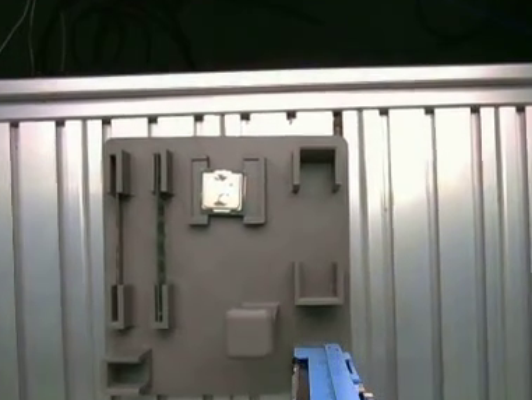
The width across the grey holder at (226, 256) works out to 0.201 m.
